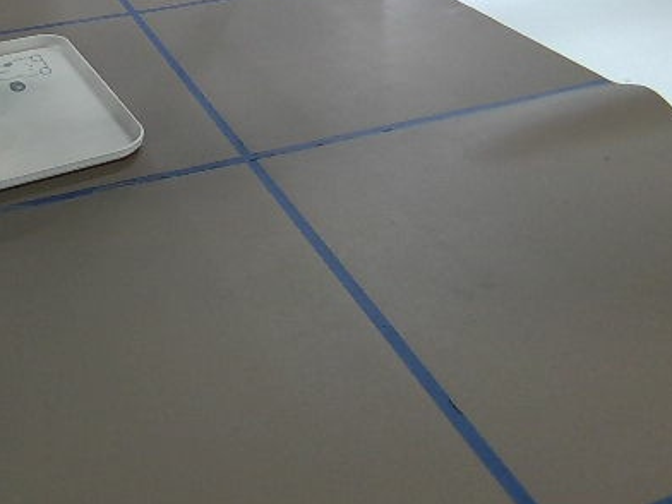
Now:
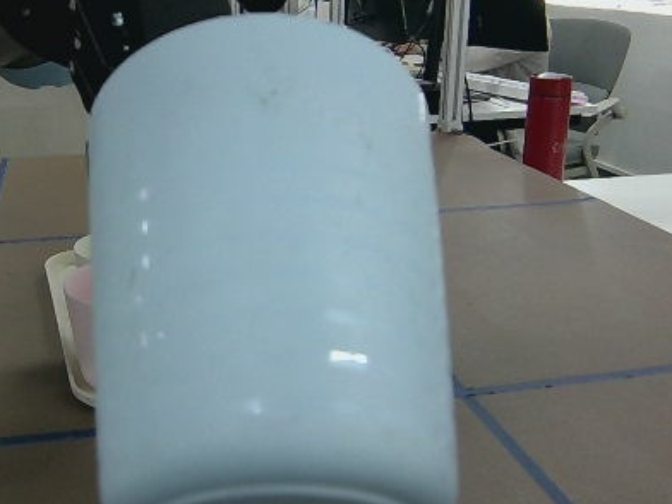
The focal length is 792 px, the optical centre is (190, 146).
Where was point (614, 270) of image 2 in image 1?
[398, 37]
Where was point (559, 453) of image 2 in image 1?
[317, 198]
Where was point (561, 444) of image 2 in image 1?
[320, 191]
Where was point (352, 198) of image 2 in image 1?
moved
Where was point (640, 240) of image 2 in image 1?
[427, 8]
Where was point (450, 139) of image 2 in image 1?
out of view
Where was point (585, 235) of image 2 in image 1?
[381, 7]
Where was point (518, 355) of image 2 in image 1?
[300, 121]
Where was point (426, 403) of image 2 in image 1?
moved
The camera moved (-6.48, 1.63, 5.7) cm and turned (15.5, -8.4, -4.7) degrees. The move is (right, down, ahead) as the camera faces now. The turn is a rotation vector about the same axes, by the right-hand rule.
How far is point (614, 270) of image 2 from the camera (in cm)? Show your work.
In image 1: (398, 37)
Lens distortion: small
With the camera's turn undone = (398, 37) rotated by (-15.5, 8.4, 4.7) degrees = (529, 276)
Disparity in x = 529 - 614 = -85 px
Pixels from centre = 529 - 190 = 339 px
Depth = (focal length * move right - pixels from centre * move ahead) / disparity = (792 * (-6.48) - 339 * 5.7) / (-85) = (-5132.16 - 1932.3) / (-85) = -7064.46 / (-85) = 83.1 cm
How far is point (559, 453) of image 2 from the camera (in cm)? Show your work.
In image 1: (317, 198)
Lens distortion: small
With the camera's turn undone = (317, 198) rotated by (-15.5, 8.4, 4.7) degrees = (437, 446)
Disparity in x = 437 - 559 = -122 px
Pixels from centre = 437 - 190 = 247 px
Depth = (focal length * move right - pixels from centre * move ahead) / disparity = (792 * (-6.48) - 247 * 5.7) / (-122) = (-5132.16 - 1407.9) / (-122) = -6540.06 / (-122) = 53.6 cm
